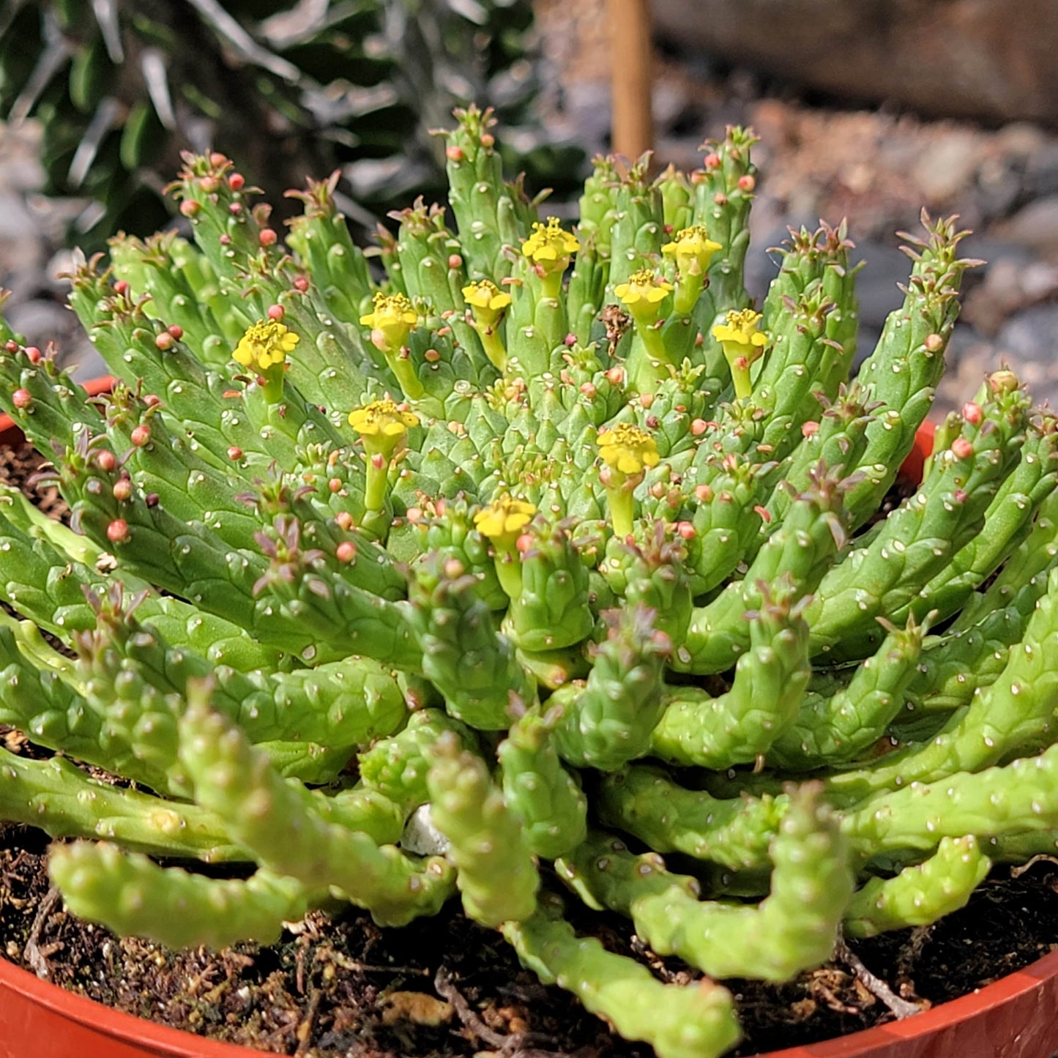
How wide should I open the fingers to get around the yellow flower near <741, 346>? 0.3 inches
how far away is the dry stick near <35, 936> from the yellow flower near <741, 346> 5.4 inches
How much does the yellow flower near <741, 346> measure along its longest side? 0.5 inches
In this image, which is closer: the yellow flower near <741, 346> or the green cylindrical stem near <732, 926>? the green cylindrical stem
